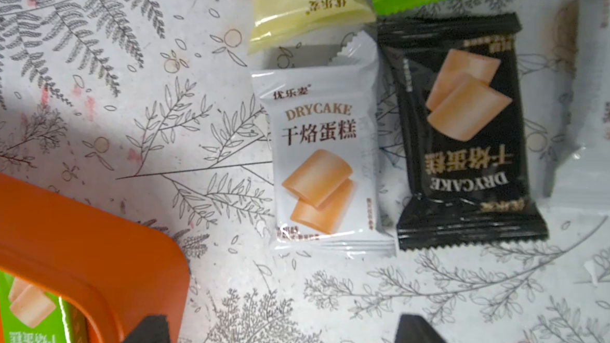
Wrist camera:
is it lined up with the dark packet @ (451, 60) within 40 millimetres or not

No.

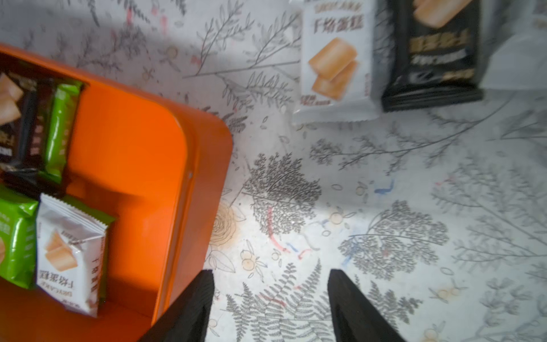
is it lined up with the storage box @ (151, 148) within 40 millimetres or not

No.

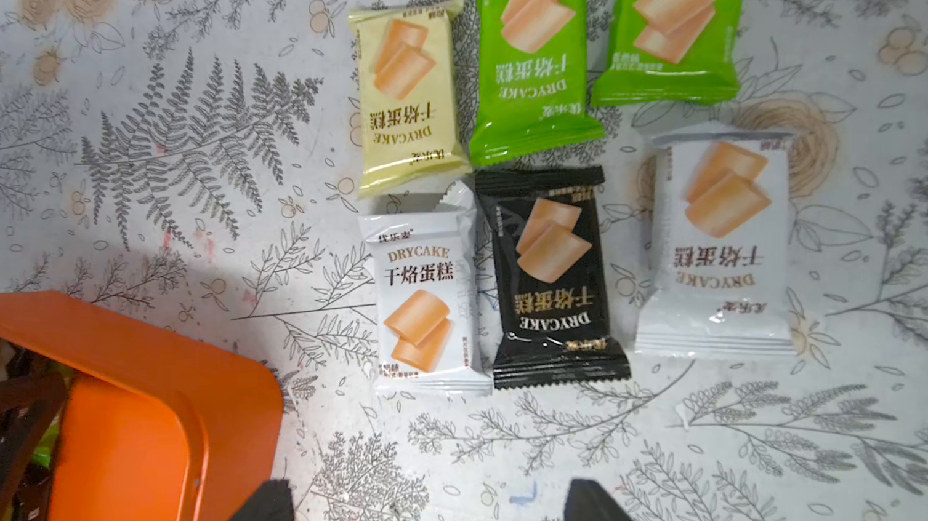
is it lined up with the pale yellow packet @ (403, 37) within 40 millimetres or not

No.

